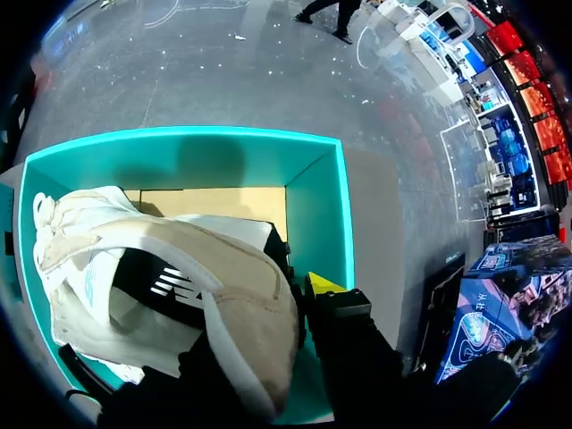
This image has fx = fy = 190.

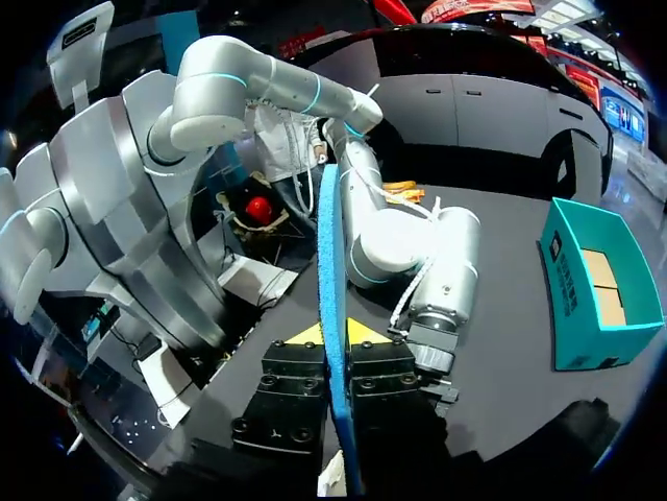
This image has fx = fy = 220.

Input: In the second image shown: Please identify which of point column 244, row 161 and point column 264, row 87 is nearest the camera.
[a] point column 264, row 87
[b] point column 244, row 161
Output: [a] point column 264, row 87
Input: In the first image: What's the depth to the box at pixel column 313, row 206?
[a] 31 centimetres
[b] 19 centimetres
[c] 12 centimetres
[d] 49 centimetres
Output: [b] 19 centimetres
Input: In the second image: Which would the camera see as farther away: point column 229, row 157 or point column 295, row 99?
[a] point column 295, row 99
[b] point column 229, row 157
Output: [b] point column 229, row 157
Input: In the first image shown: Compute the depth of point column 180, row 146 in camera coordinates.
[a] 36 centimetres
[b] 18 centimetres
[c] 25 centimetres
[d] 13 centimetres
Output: [d] 13 centimetres
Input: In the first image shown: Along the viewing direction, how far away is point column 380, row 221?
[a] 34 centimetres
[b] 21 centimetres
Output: [a] 34 centimetres
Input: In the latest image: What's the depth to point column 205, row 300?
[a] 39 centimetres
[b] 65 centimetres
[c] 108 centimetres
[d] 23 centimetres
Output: [b] 65 centimetres
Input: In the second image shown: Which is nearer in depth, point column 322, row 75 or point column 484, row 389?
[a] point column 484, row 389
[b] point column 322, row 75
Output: [a] point column 484, row 389
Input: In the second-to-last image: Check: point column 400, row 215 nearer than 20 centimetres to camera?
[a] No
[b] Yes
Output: [a] No
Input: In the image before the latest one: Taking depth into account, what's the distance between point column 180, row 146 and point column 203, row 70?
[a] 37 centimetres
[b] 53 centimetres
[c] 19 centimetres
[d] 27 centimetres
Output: [d] 27 centimetres
